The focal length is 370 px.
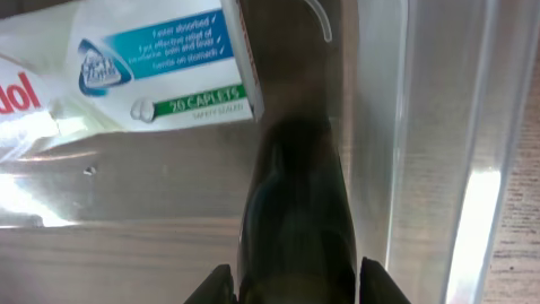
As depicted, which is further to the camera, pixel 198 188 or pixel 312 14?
pixel 198 188

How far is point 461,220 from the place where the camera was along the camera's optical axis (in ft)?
0.564

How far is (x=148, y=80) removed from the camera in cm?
11.2

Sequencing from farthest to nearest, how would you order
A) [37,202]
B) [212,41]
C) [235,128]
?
1. [37,202]
2. [235,128]
3. [212,41]

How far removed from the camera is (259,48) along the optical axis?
0.144 meters

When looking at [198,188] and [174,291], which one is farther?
[174,291]

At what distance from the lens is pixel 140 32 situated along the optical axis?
0.107 meters

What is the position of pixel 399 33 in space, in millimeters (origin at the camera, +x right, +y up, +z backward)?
(48, 44, -135)

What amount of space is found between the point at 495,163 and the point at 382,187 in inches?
1.98

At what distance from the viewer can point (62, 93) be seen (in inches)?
4.56

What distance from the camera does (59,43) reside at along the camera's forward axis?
111 mm

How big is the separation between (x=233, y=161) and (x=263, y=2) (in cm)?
6.8

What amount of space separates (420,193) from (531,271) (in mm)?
78

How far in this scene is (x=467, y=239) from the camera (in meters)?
0.176

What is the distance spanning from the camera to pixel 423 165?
0.529 ft

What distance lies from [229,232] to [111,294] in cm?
8.2

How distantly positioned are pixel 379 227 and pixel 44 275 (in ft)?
0.594

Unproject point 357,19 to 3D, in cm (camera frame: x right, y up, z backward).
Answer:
(3.3, 5.0, -13.8)

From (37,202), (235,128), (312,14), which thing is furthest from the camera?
(37,202)

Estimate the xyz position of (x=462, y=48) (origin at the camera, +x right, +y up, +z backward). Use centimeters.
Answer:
(7.5, 4.1, -14.0)

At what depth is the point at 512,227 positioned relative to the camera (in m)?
0.171

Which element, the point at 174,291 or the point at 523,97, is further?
the point at 174,291
